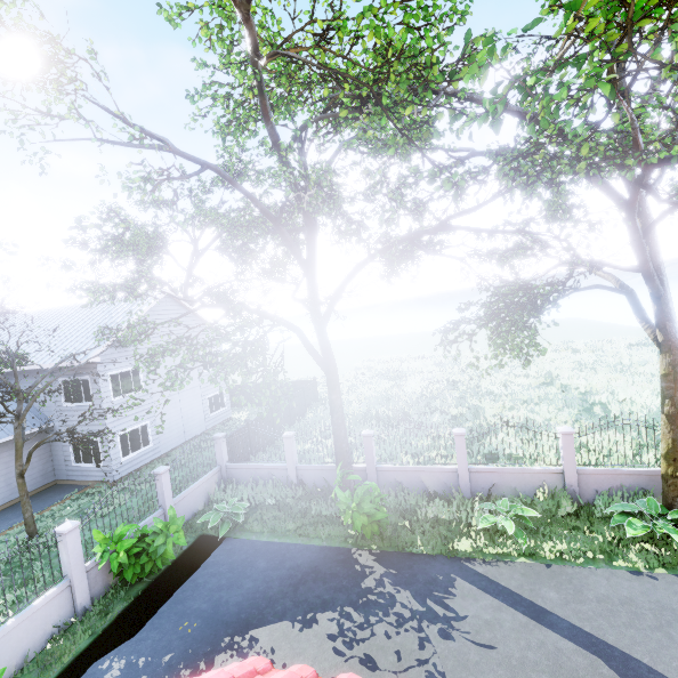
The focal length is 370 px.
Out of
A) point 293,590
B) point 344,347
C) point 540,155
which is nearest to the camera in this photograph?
point 540,155

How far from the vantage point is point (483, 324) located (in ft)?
39.0

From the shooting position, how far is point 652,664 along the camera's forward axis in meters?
7.09

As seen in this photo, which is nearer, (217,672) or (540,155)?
(217,672)

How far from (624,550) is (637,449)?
698 centimetres

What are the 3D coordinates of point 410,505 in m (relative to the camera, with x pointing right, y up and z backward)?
(2.52, -5.89, -13.18)

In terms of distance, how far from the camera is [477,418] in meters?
21.2

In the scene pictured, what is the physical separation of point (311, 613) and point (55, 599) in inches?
251

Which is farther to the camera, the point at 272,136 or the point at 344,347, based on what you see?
the point at 344,347

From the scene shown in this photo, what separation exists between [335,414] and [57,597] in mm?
8844

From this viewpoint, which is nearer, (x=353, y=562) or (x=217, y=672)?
(x=217, y=672)

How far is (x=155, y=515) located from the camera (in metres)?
12.3

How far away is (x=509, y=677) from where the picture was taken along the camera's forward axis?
7147 millimetres

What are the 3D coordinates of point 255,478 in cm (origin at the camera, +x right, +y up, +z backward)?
(-356, -591, -1558)

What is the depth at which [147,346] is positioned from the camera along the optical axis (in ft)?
65.3

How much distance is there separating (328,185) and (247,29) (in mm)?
3182

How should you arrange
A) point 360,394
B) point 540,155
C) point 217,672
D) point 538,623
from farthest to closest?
point 360,394
point 538,623
point 540,155
point 217,672

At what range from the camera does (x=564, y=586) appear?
9.09 meters

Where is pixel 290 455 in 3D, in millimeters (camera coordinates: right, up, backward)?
(-1968, -4711, -14850)

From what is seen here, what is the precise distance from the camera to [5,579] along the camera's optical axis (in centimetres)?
1134

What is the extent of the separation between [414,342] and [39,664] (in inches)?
2337

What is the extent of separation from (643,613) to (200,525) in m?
12.8

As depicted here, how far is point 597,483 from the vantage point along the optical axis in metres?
12.0
